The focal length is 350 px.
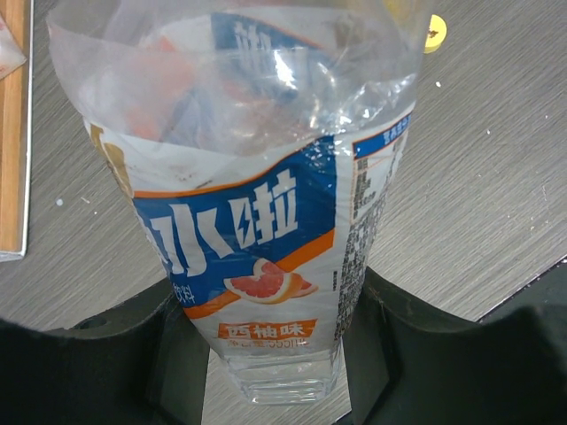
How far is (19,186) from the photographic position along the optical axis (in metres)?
0.363

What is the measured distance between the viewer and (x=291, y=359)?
4.53 inches

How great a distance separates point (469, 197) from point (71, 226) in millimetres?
397

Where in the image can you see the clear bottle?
(258, 222)

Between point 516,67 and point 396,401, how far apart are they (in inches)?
13.36

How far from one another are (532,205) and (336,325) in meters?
0.293

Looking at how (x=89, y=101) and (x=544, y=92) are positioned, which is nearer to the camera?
(x=89, y=101)

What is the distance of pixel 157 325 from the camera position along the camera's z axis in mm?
77

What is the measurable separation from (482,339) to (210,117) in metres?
0.051

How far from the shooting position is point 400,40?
0.061 m

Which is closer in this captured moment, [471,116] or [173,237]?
[173,237]

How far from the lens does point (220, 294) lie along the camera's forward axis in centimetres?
8.4

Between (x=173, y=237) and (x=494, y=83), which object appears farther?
(x=494, y=83)

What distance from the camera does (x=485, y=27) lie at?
0.306 meters

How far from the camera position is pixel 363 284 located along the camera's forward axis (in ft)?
0.332

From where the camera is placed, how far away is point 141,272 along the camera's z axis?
0.356 meters

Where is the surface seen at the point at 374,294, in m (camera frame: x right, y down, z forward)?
(0.024, 0.022, 0.094)

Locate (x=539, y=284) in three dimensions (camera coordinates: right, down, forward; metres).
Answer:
(0.227, 0.063, 0.306)
